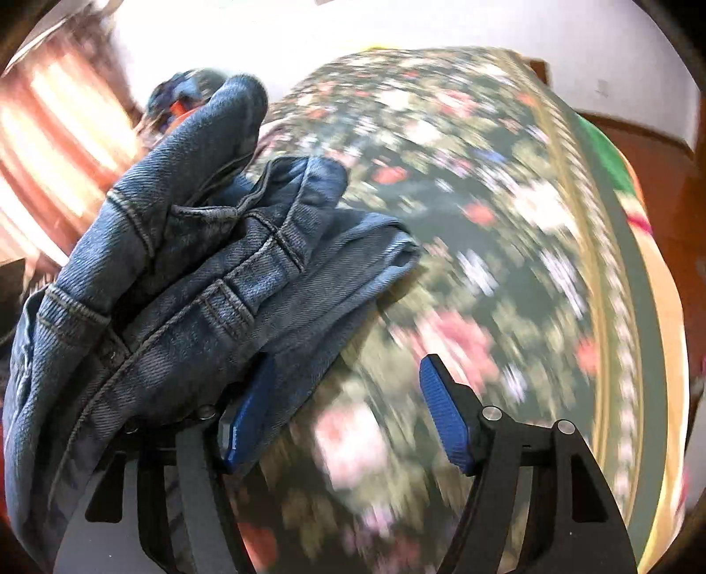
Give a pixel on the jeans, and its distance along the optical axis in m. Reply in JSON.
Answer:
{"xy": [175, 282], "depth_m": 0.080}

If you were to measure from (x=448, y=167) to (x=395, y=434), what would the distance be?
21.7 cm

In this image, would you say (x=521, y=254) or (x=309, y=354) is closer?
(x=309, y=354)

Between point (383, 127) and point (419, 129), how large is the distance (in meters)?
0.040

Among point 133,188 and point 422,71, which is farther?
point 422,71

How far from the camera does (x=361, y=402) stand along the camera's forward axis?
0.394 feet

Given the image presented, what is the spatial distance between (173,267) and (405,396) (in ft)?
0.368

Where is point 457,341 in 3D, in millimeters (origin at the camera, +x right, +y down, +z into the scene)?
(61, 26, 138)

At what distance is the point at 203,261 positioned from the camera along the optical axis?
0.087 m

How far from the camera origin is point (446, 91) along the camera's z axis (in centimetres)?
24.5

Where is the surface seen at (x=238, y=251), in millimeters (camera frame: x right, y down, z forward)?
(-38, -15, 90)

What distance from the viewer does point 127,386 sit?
6.1 cm

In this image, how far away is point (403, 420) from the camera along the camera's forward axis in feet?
0.375

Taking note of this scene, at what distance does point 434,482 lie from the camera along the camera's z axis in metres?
0.095

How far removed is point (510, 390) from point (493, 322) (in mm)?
41

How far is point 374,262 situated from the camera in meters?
0.140

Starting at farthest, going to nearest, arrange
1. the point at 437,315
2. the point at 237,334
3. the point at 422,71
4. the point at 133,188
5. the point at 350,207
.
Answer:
the point at 422,71, the point at 350,207, the point at 437,315, the point at 237,334, the point at 133,188

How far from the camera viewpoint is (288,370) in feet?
0.386
